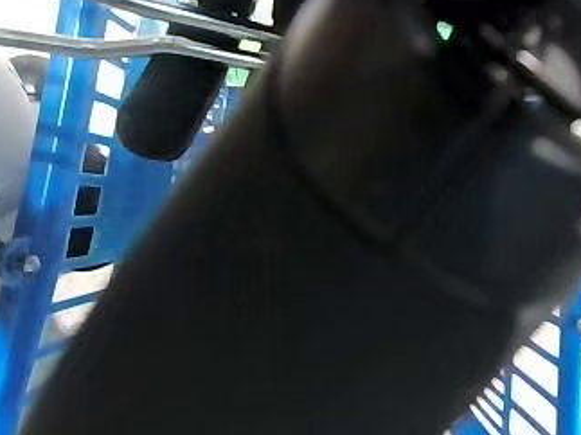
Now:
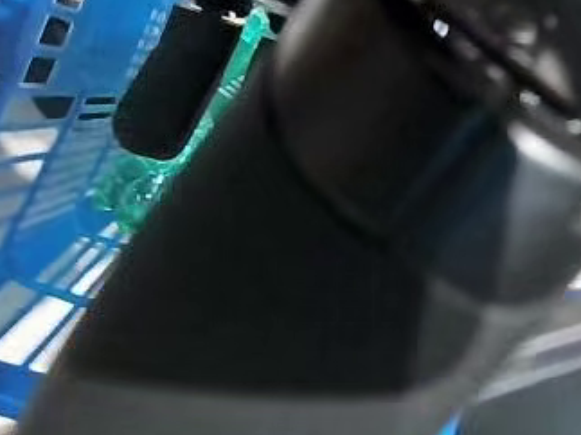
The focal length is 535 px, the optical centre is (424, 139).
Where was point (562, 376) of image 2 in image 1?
out of view
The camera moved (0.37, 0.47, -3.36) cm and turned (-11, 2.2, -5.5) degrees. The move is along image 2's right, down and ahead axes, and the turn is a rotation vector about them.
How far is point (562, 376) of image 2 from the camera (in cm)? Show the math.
Match in image 1: out of view, so can't triangulate
Depth by eye: about 67.1 cm
